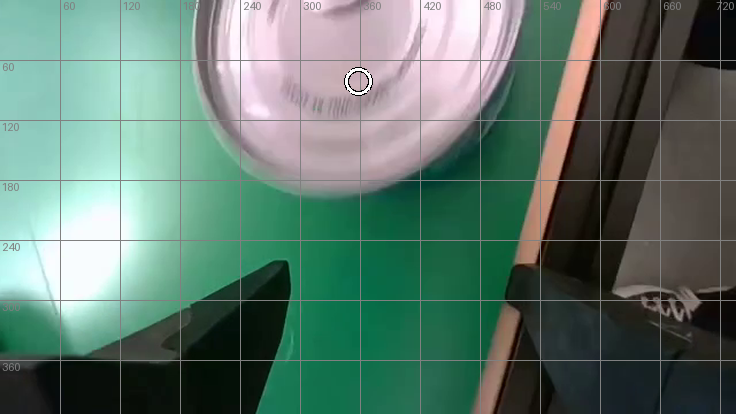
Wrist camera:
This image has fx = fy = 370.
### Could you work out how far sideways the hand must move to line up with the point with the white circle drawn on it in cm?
1.3 cm left

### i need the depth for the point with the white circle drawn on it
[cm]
Roughly 7.9 cm

